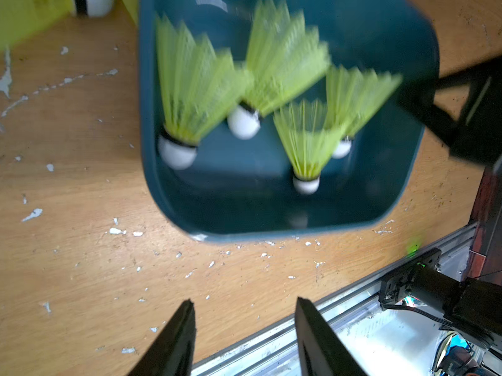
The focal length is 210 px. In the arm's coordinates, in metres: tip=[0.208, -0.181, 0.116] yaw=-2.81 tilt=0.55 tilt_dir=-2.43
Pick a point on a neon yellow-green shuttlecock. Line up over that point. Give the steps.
Neon yellow-green shuttlecock: at (311, 136)
Going straight down, the gripper lands at: (178, 218)
Error right in the picture ~ 0.108 m
Error up in the picture ~ 0.065 m
Picture right, in the arm's axes = (cos(yaw), sin(yaw)) = (cos(-2.81), sin(-2.81)) = (-0.946, -0.326)
Picture up, in the arm's axes = (-sin(yaw), cos(yaw)) = (0.326, -0.946)
Move = error right * picture right + error up * picture up = 0.108 * (-0.946, -0.326) + 0.065 * (0.326, -0.946) = (-0.081, -0.097) m
Target = tip + move = (0.208, -0.181) + (-0.081, -0.097) = (0.127, -0.278) m
Length of the move = sqrt((-0.081)**2 + (-0.097)**2) = 0.126 m
Lined up before moving (within 0.02 m)? 0.126 >= 0.02, so no
